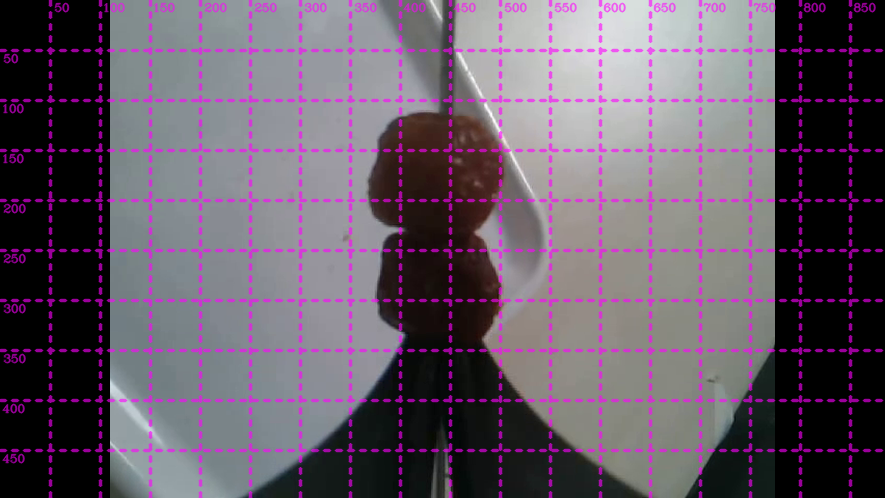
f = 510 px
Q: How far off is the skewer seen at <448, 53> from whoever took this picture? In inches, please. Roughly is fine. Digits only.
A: 9
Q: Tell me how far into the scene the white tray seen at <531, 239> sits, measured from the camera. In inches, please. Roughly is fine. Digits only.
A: 10
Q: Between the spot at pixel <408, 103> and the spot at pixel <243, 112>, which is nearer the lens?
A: spot at pixel <243, 112>
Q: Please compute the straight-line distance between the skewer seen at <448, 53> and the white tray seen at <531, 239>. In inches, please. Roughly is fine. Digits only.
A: 4
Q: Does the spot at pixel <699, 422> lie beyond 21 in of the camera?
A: No.
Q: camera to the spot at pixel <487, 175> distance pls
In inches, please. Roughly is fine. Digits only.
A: 4
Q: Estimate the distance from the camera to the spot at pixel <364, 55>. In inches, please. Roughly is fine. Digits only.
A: 8
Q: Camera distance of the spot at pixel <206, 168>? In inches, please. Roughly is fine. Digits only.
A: 7
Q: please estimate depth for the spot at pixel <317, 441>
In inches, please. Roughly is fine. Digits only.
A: 8
